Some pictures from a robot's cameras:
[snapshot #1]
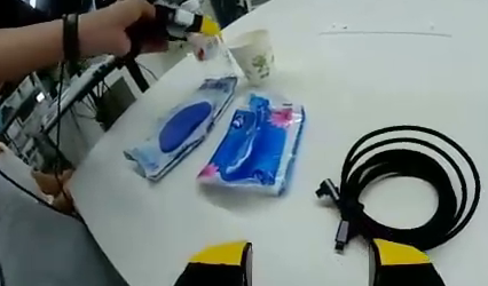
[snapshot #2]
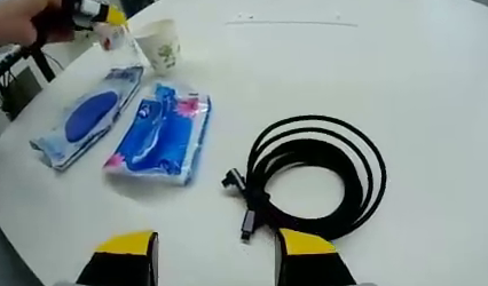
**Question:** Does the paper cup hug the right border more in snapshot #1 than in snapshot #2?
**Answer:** yes

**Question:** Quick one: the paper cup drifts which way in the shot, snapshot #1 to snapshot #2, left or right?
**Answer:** left

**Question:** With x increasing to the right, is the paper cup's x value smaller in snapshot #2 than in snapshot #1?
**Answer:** yes

